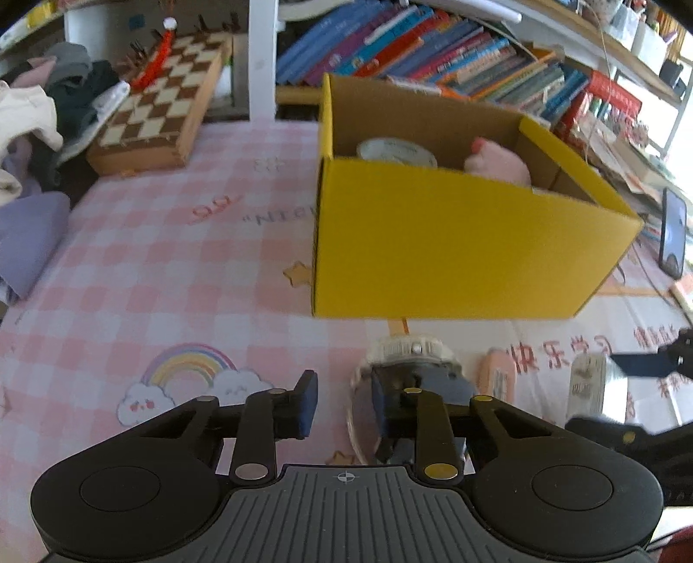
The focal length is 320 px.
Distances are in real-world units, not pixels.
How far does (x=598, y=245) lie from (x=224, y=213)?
30.5cm

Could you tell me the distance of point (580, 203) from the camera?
0.143m

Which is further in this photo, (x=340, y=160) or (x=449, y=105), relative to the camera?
(x=449, y=105)

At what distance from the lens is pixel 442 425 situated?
0.077 meters

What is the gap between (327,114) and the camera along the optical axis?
0.176 metres

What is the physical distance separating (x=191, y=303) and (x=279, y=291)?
0.064 m

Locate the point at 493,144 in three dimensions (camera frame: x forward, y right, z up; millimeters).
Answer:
(274, 146, 155)

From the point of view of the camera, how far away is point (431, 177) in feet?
0.438

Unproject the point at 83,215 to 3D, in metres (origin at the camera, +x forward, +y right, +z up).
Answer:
(0.260, -0.291, 0.092)

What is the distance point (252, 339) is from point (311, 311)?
0.145ft

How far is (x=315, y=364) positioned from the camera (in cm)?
19.2

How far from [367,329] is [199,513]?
0.564 ft

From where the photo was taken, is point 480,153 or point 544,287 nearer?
point 544,287

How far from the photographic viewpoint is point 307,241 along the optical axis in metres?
0.261

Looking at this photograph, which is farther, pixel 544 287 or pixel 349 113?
pixel 349 113

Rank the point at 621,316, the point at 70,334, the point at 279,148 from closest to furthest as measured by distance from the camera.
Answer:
the point at 70,334 → the point at 621,316 → the point at 279,148

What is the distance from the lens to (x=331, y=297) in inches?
7.81

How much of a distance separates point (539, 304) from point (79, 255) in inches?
15.75

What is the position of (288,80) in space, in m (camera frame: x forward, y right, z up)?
(0.456, -0.100, 0.374)

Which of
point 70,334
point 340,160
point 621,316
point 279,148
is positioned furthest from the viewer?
point 279,148

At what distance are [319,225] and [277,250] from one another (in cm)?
10.6

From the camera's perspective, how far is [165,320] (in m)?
0.197

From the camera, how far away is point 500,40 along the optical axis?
15.06 inches
